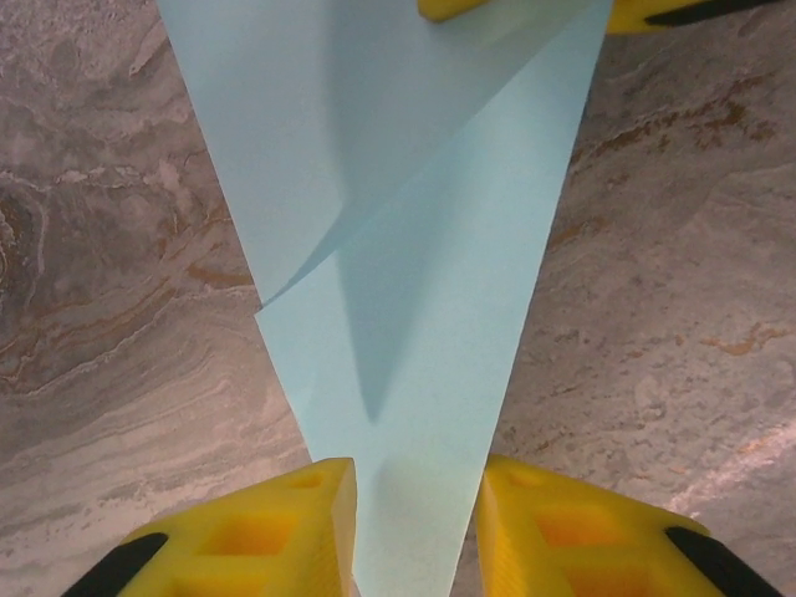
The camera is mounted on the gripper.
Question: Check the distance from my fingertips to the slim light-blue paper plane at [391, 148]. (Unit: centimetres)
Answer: 7.8 centimetres

